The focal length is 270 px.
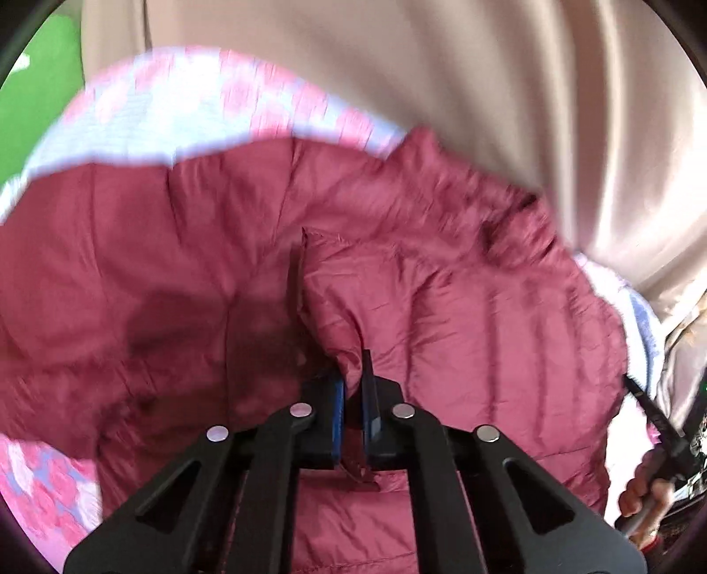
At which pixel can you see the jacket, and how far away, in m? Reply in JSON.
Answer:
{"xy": [442, 287], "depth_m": 0.168}

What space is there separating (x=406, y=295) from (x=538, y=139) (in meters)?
0.184

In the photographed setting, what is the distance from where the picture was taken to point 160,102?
0.385ft

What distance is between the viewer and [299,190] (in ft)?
0.521

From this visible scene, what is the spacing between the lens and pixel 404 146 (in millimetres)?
203

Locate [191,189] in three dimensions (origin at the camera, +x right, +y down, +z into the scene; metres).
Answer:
(-0.093, -0.059, 0.133)

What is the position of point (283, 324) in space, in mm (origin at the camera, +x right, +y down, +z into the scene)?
(-32, 16, 129)

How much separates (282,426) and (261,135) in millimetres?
175

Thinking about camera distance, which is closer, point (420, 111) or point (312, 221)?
point (312, 221)

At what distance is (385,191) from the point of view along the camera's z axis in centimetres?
18.1

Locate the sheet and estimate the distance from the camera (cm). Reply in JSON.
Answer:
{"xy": [155, 119], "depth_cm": 11.9}

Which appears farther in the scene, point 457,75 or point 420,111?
point 420,111

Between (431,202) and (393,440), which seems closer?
(393,440)

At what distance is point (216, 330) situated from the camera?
12.7 cm

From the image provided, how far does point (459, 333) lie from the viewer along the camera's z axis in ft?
0.517

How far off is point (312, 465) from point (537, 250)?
25.2 cm

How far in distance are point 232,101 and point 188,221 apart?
0.093 metres

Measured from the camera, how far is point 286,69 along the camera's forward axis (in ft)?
0.520

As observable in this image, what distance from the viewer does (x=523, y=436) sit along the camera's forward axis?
0.150m
